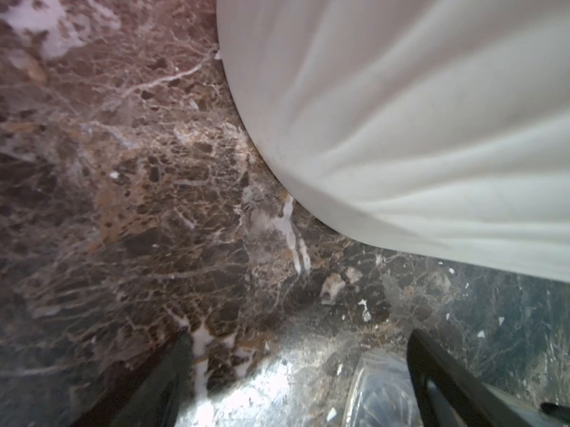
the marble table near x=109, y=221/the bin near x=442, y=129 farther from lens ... The marble table.
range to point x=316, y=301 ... 0.13 meters.
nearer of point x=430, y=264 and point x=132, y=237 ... Point x=132, y=237.
